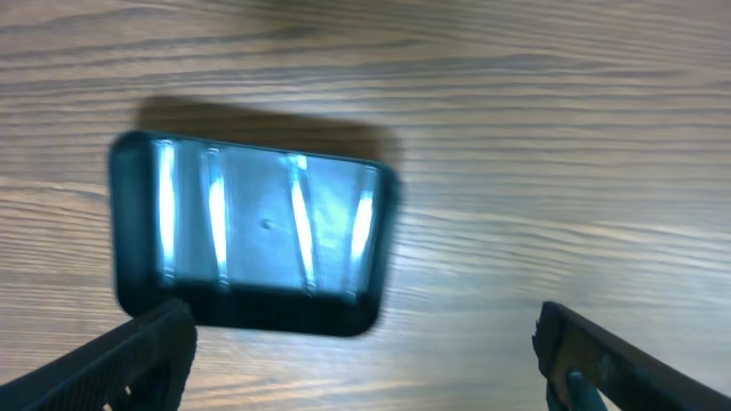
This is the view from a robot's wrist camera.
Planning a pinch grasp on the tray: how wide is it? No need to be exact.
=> Roughly 5 inches
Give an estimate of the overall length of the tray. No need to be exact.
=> Roughly 8 inches
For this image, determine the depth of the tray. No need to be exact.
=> Roughly 11 inches
